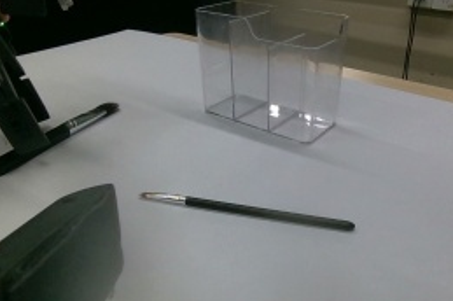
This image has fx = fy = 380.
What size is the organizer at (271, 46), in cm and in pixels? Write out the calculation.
True size ≈ 13.0 cm
Edges: (202, 62), (339, 79)
Apparent size = √((339 − 202)² + (79 − 62)²) = 138 px
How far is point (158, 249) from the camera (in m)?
0.229
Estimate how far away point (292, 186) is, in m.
0.284
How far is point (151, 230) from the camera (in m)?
0.244
